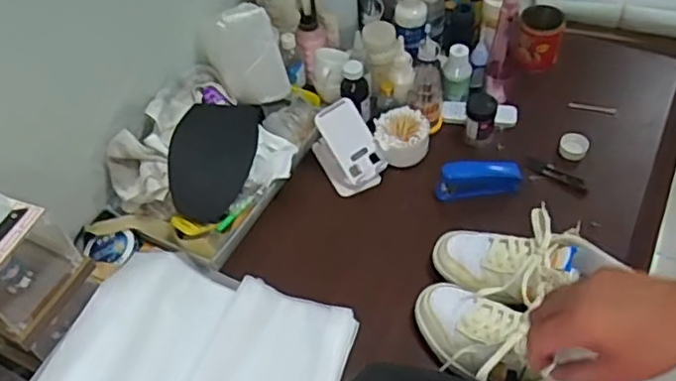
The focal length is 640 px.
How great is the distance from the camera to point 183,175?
3.107 feet

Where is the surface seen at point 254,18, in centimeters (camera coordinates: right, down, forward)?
(-12.7, -26.1, 97.4)

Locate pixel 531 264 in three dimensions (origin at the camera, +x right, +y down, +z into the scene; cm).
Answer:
(23.1, 8.8, 76.6)

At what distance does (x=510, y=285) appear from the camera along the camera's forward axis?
0.78 meters

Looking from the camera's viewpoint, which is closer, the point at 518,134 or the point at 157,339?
the point at 157,339

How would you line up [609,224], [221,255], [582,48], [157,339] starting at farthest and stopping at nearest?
1. [582,48]
2. [609,224]
3. [221,255]
4. [157,339]

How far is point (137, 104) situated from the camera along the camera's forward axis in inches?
37.58

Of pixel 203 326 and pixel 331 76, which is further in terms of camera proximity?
pixel 331 76

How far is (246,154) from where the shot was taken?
0.99 m

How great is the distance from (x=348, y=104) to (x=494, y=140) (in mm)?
240

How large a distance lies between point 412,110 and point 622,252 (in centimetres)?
39.2

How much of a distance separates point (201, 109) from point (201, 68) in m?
0.07

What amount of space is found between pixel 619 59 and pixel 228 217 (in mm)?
760

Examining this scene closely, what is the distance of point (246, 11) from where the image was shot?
3.188 ft

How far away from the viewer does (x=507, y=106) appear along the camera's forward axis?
1053 mm

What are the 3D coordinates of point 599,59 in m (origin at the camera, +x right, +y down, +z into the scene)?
(0.473, -0.238, 1.161)

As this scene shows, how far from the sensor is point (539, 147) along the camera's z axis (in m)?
1.06

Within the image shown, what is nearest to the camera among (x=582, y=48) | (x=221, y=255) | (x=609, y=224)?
(x=221, y=255)

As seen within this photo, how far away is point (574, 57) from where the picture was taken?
3.810 ft

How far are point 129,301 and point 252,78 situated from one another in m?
0.41

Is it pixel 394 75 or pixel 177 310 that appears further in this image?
pixel 394 75

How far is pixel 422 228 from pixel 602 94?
1.380 feet

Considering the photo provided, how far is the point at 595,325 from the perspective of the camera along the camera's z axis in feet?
1.60
